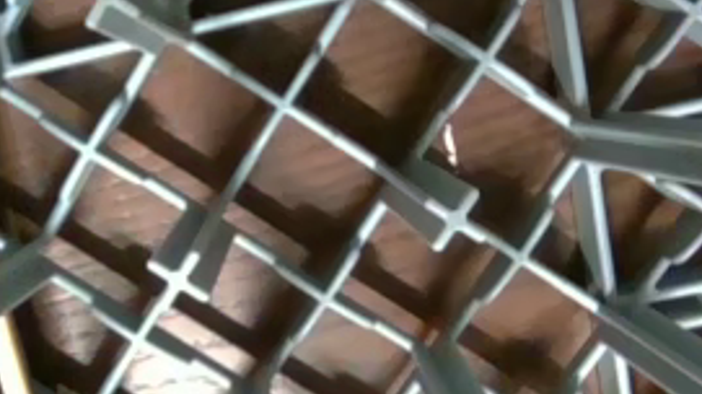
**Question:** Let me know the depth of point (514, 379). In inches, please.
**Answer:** 10.4 inches

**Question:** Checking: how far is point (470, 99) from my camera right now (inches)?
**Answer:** 9.8 inches

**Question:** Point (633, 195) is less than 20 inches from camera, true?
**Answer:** yes

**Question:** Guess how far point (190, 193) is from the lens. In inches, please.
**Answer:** 9.8 inches

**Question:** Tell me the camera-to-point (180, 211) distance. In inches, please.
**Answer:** 9.8 inches

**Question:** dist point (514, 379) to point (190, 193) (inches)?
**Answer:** 4.5 inches

